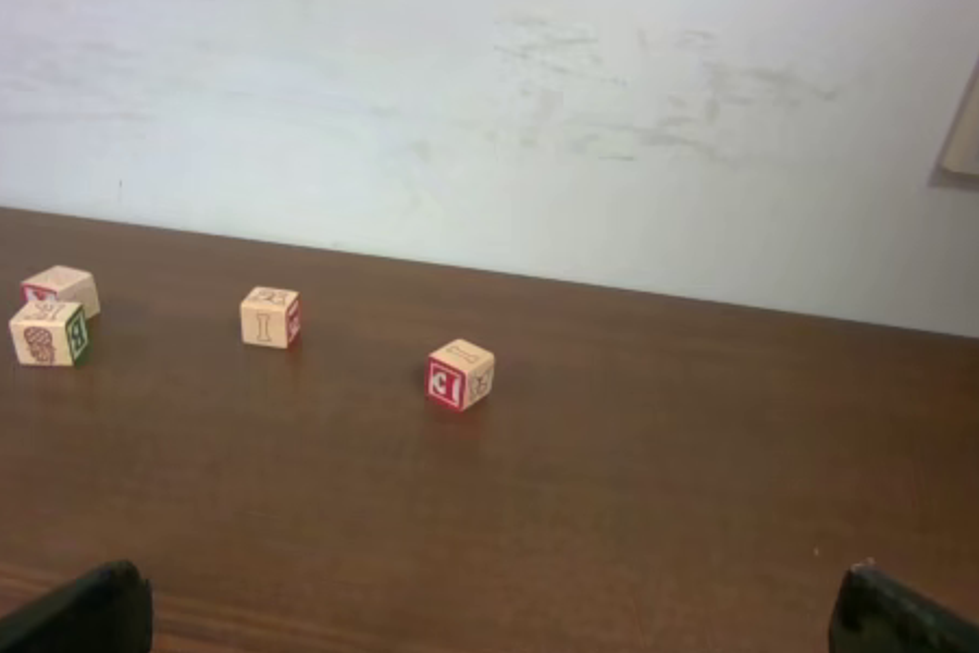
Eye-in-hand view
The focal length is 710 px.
Determine whether the block at column 462, row 362 is wider than 1 inch. (yes/no)
yes

Depth to the block at column 462, row 362, please. I need it in inches. Tell me briefly.
Close to 16.9 inches.

